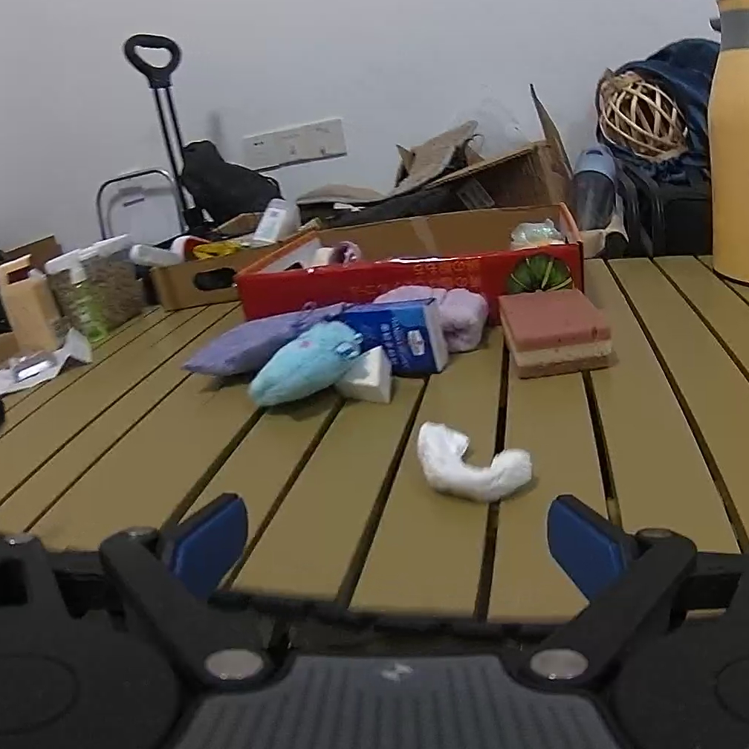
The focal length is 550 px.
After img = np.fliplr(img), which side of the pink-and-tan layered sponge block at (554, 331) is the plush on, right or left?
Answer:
Right
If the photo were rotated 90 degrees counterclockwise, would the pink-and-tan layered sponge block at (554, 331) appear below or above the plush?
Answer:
Above
